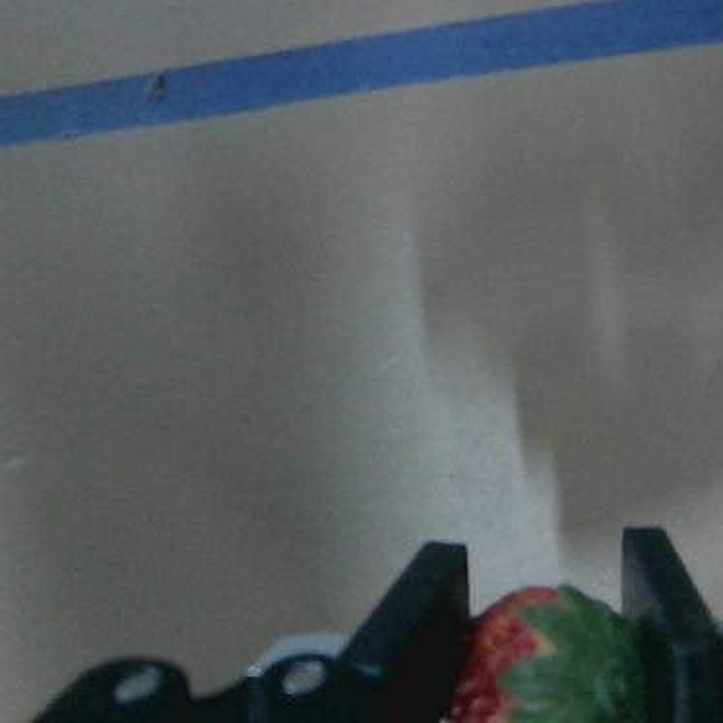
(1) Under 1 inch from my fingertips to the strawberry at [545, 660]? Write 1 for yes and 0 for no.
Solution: 0
